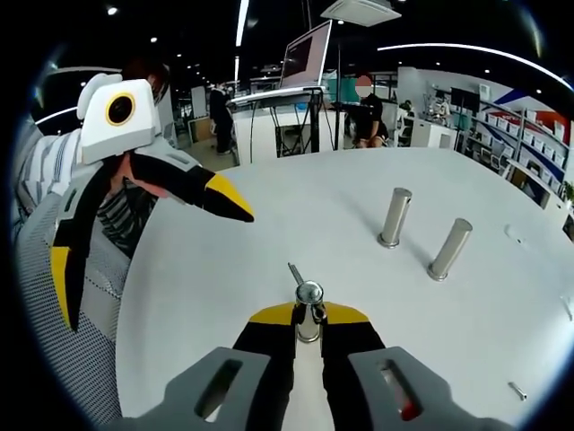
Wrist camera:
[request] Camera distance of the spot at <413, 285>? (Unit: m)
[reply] It's roughly 0.149 m from the lens.
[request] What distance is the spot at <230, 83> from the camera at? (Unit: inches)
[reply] It's roughly 144.8 in from the lens.
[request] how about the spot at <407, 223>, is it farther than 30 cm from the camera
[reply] no
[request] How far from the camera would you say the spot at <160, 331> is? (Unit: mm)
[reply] Roughly 110 mm from the viewpoint.
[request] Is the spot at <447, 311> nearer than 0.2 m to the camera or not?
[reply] yes
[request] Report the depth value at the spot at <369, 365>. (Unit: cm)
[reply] Depth: 4.6 cm.
